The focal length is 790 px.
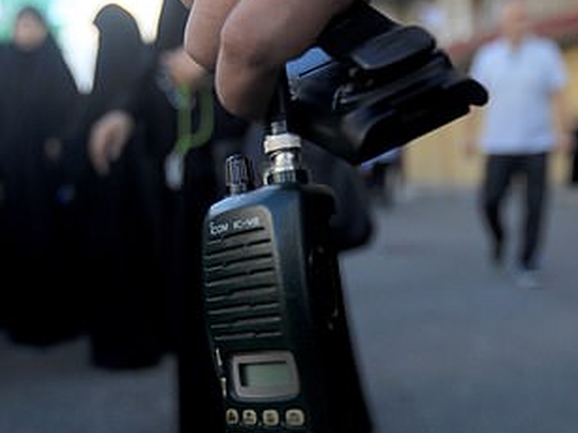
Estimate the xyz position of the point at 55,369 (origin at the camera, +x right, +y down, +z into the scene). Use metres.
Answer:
(-1.17, 0.77, 3.85)

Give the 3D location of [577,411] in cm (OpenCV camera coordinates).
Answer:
(101, 69, 294)

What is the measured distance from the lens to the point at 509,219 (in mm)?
11155

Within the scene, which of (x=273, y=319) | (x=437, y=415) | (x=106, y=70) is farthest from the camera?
(x=106, y=70)

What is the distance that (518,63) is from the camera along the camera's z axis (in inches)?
224

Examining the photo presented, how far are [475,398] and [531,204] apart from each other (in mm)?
2818

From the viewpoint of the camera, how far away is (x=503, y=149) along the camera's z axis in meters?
5.70

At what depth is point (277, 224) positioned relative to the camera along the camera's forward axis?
0.68m

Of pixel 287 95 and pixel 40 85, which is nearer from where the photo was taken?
pixel 287 95

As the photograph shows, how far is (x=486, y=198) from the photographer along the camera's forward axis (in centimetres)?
599

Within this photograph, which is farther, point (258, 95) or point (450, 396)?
point (450, 396)

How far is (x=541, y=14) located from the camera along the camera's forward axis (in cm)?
1966

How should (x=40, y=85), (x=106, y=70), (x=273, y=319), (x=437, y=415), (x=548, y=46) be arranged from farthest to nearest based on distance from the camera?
(x=548, y=46) → (x=40, y=85) → (x=106, y=70) → (x=437, y=415) → (x=273, y=319)

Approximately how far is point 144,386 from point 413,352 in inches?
51.7

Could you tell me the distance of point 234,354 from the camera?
719mm

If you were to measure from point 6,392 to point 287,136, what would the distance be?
3.06m

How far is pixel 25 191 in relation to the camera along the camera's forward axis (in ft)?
16.0

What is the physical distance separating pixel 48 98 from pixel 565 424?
139 inches

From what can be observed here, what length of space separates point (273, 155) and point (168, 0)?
160 cm

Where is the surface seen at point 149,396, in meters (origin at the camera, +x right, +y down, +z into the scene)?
(-0.58, 0.75, 3.26)

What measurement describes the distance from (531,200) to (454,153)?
17772 millimetres

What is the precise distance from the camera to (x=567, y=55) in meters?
19.1

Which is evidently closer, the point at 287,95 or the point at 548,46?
the point at 287,95
